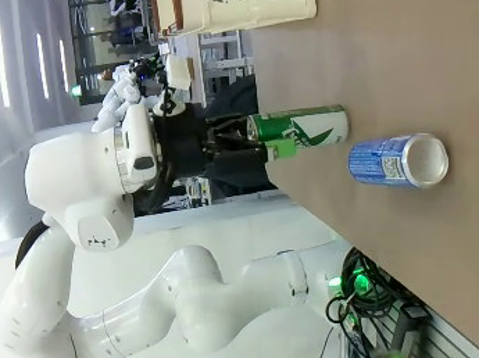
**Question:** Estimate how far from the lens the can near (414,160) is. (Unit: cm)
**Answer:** approx. 46.4 cm

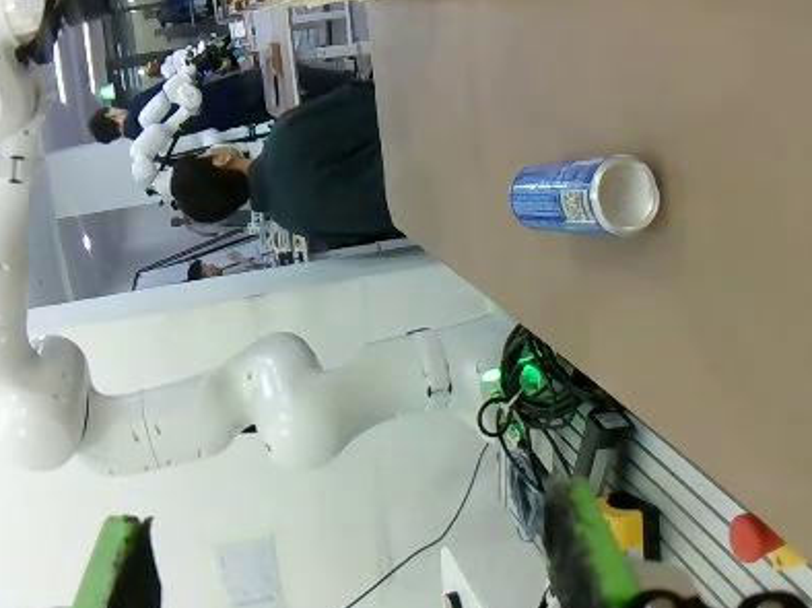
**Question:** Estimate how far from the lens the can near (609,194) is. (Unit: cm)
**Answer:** approx. 46.5 cm

